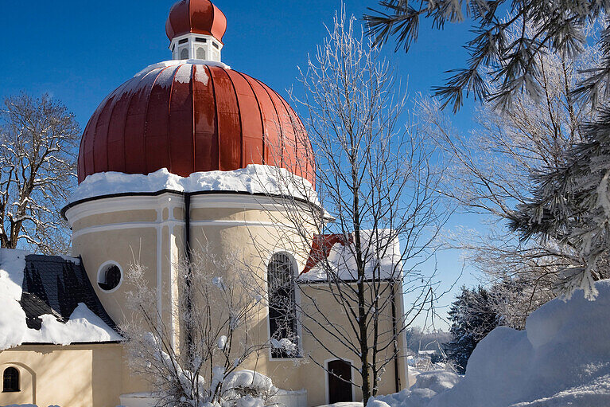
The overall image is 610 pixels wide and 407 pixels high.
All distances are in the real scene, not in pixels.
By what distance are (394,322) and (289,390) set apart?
9.76m

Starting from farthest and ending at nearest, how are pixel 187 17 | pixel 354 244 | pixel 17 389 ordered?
pixel 187 17 > pixel 17 389 > pixel 354 244

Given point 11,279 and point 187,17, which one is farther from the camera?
point 187,17

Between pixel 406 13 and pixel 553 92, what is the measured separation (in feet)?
28.7

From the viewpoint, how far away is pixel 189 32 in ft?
80.0

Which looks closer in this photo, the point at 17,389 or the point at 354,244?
the point at 354,244

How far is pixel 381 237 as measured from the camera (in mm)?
9802

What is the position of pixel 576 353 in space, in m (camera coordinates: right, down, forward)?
(2.38, 1.32, 5.81)

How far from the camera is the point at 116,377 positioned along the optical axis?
18.3 meters

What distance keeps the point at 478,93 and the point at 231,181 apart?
1445cm

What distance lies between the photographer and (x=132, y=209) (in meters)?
19.1

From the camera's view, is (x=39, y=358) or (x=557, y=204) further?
(x=39, y=358)

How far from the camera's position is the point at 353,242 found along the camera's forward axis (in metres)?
10.6

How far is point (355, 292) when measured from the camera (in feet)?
31.9

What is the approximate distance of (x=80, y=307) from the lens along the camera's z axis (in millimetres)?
18631

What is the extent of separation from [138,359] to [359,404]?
7.10m

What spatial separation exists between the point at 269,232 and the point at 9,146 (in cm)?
1389

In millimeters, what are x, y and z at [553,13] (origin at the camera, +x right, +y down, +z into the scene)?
(1795, -1381, 4807)

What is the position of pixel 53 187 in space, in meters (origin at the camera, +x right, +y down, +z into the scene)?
(-10.50, -0.67, 26.07)

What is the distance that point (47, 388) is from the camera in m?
17.0

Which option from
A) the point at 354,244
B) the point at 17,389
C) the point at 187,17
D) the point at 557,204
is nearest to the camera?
the point at 557,204

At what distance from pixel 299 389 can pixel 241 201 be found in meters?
5.80

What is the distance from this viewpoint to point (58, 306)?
18.4 meters
